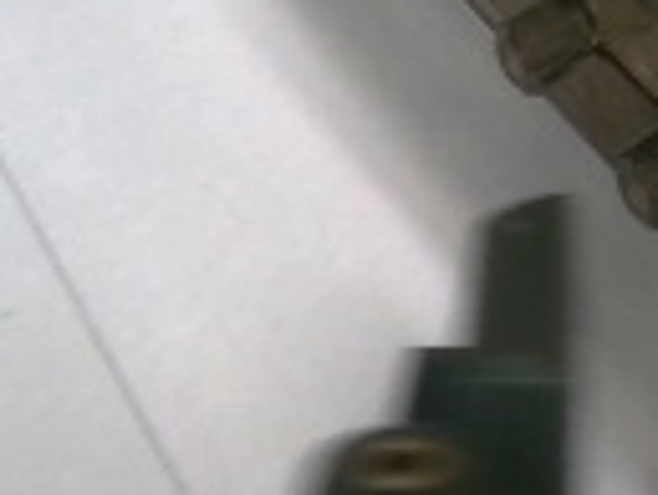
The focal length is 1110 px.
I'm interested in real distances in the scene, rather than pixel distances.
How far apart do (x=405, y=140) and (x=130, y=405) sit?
0.051 meters

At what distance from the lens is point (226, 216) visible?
0.155 metres

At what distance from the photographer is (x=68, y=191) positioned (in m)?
0.162

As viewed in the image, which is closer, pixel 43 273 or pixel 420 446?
pixel 420 446

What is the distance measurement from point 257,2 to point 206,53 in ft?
0.039

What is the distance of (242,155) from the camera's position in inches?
6.31

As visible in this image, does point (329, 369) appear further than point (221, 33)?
No

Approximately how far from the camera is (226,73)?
0.553 feet

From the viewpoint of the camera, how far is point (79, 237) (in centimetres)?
15.7

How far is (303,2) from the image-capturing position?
0.570 feet

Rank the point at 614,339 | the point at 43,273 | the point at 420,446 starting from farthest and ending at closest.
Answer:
the point at 43,273, the point at 614,339, the point at 420,446

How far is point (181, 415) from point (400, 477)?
0.074m

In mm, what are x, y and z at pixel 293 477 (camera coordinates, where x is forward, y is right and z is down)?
(134, -4, 27)

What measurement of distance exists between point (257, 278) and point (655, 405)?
0.177ft

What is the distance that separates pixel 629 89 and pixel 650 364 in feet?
0.112

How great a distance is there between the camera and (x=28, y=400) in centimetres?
14.6

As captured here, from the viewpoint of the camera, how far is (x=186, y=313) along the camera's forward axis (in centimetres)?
14.8

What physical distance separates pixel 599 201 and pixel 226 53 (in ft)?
0.200

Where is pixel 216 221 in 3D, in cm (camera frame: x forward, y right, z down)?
(15.5, -1.4, -0.3)

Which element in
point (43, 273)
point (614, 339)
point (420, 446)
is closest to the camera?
point (420, 446)

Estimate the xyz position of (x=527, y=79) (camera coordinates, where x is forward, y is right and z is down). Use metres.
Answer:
(0.140, 0.026, -0.022)

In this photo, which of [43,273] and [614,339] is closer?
[614,339]

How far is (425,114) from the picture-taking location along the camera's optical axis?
0.159 meters
